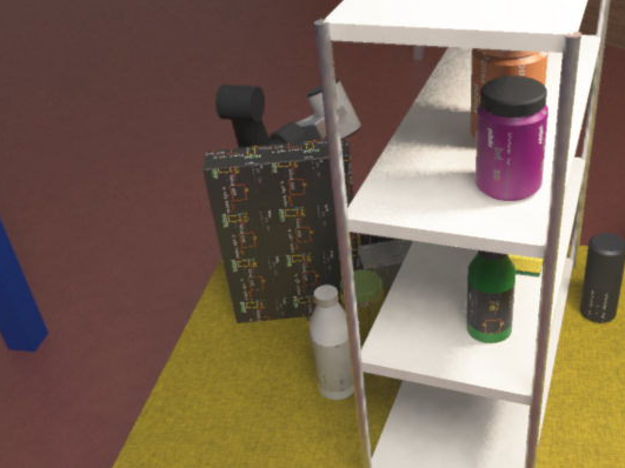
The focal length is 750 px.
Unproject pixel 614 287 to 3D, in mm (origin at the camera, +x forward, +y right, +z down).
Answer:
(1059, 434, 77)

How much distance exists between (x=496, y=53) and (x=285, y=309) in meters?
0.585

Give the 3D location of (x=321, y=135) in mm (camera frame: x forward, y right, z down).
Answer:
(1431, 18, -187)

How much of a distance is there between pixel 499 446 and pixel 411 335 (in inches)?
8.47

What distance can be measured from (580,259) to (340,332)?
49.0 cm

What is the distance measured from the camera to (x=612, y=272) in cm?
104.1

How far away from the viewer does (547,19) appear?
55.4cm

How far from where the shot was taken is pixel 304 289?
1.153 m

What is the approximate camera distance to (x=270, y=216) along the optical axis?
107.5cm

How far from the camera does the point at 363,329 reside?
1102 mm

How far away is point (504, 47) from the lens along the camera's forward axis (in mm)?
551

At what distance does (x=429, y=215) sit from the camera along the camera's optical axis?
692mm

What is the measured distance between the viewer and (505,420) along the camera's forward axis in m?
0.957

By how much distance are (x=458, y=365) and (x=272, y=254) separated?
40.3 centimetres

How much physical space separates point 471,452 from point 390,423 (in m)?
0.111

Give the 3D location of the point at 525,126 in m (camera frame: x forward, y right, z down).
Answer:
(0.646, 0.185, -0.093)

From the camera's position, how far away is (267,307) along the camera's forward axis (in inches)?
46.15
